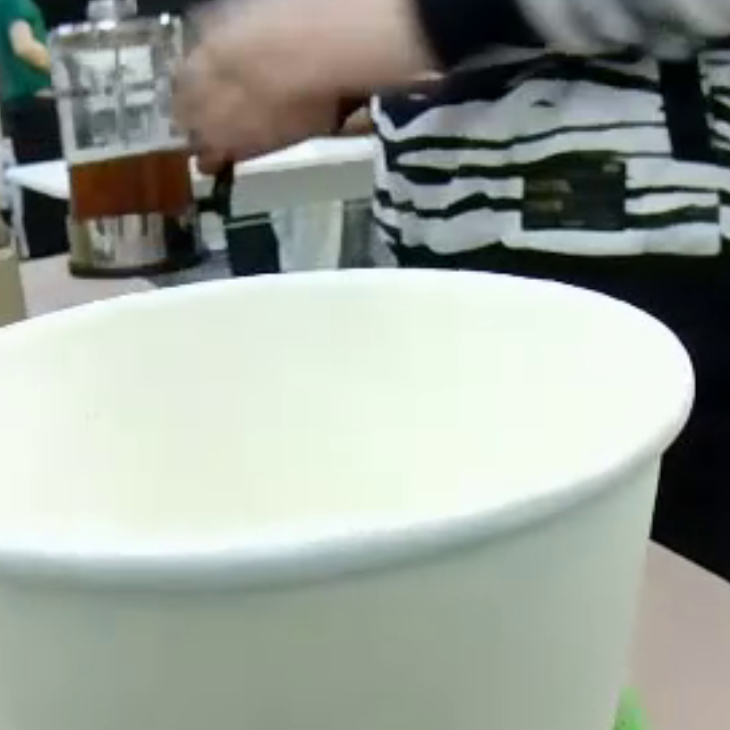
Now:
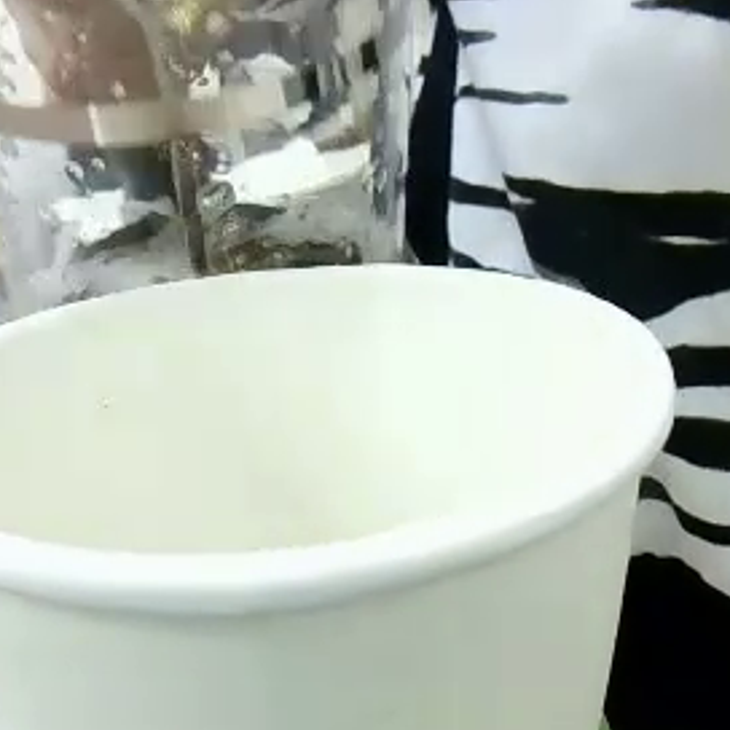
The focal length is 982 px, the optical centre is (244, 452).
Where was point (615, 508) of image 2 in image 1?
on the gripper
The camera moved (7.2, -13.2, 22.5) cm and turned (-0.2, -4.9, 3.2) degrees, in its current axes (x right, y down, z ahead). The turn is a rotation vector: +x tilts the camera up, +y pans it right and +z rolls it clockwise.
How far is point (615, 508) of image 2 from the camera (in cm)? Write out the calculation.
Match in image 1: it moves with the camera, so can't triangulate
Depth ≈ 8.0 cm
